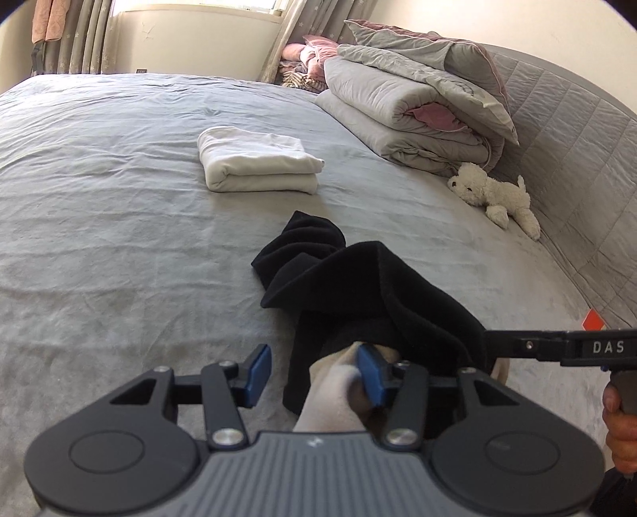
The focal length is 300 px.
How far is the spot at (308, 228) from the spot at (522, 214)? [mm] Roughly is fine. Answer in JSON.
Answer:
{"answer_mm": 760}
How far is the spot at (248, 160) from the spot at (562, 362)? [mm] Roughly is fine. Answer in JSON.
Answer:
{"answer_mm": 419}
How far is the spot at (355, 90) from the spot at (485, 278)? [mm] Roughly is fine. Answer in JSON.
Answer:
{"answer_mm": 728}
